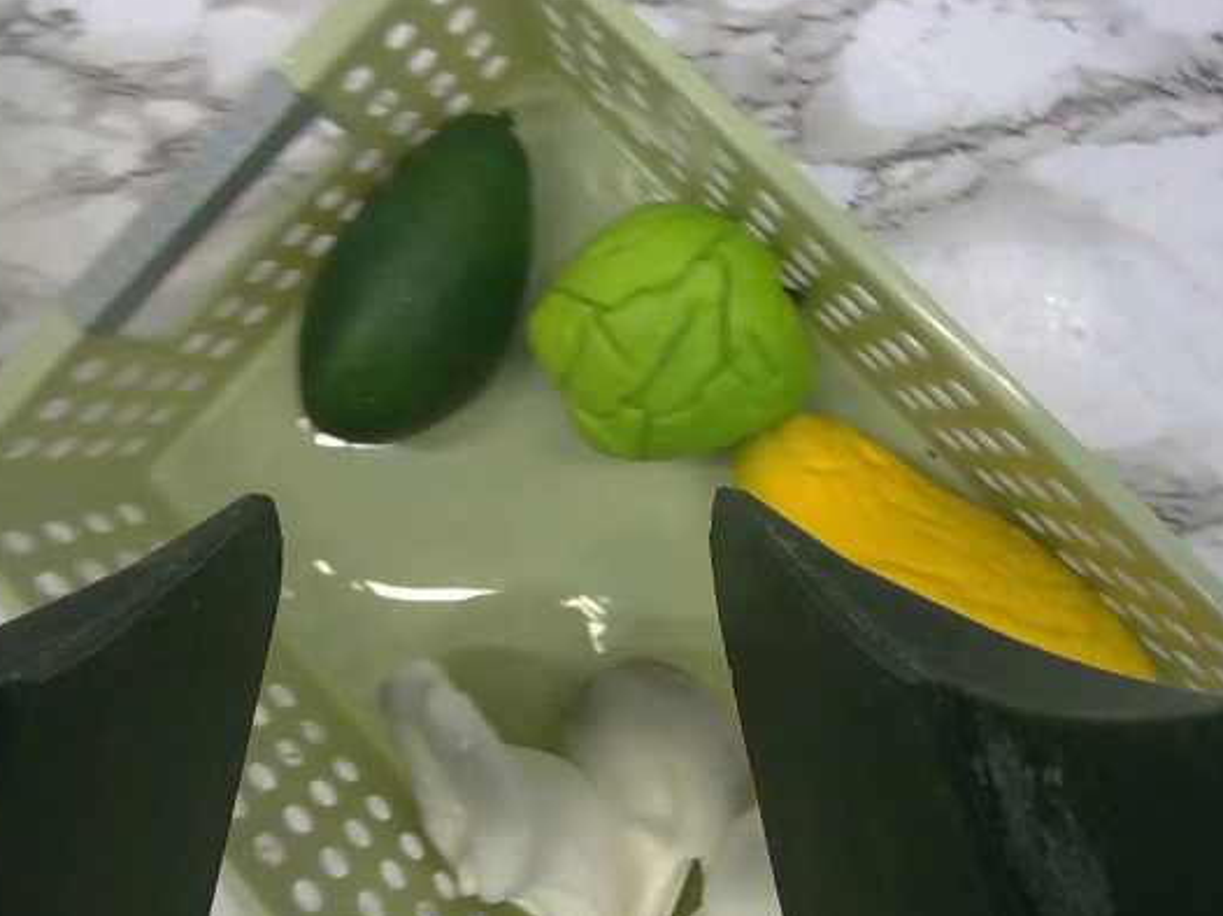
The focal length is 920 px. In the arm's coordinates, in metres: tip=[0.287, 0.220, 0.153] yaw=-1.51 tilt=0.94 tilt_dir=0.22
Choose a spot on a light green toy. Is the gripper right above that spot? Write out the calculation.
Light green toy: pixel (673, 331)
Spot straight below the gripper: (601, 483)
Gap right in the image: about 0.025 m
Gap up in the image: about 0.038 m
Image right, in the arm's axes = (cos(yaw), sin(yaw)) = (cos(-1.51), sin(-1.51)) = (0.061, -0.998)
Image up, in the arm's axes = (-sin(yaw), cos(yaw)) = (0.998, 0.061)
Move = gap right * image right + gap up * image up = 0.025 * (0.061, -0.998) + 0.038 * (0.998, 0.061) = (0.039, -0.023) m
Goal = tip + move = (0.287, 0.220) + (0.039, -0.023) = (0.326, 0.197) m
Length of the move = sqrt(0.039^2 + (-0.023)^2) = 0.045 m
Lined up (within 0.02 m)? 0.045 >= 0.02, so no
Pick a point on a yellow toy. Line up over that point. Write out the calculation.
Yellow toy: pixel (942, 542)
Spot straight below the gripper: (601, 483)
Gap right in the image: about 0.088 m
Gap up in the image: about -0.014 m
Image right, in the arm's axes = (cos(yaw), sin(yaw)) = (cos(-1.51), sin(-1.51)) = (0.061, -0.998)
Image up, in the arm's axes = (-sin(yaw), cos(yaw)) = (0.998, 0.061)
Move = gap right * image right + gap up * image up = 0.088 * (0.061, -0.998) + (-0.014) * (0.998, 0.061) = (-0.009, -0.089) m
Goal = tip + move = (0.287, 0.220) + (-0.009, -0.089) = (0.278, 0.131) m
Length of the move = sqrt((-0.009)^2 + (-0.089)^2) = 0.089 m
Already lined up (within 0.02 m)? 0.089 >= 0.02, so no
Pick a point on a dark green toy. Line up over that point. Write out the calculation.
Dark green toy: pixel (419, 275)
Spot straight below the gripper: (601, 483)
Gap right in the image: about -0.039 m
Gap up in the image: about 0.055 m
Image right, in the arm's axes = (cos(yaw), sin(yaw)) = (cos(-1.51), sin(-1.51)) = (0.061, -0.998)
Image up, in the arm's axes = (-sin(yaw), cos(yaw)) = (0.998, 0.061)
Move = gap right * image right + gap up * image up = -0.039 * (0.061, -0.998) + 0.055 * (0.998, 0.061) = (0.053, 0.042) m
Goal = tip + move = (0.287, 0.220) + (0.053, 0.042) = (0.340, 0.262) m
Length of the move = sqrt(0.053^2 + 0.042^2) = 0.068 m
Already lined up (within 0.02 m)? 0.068 >= 0.02, so no
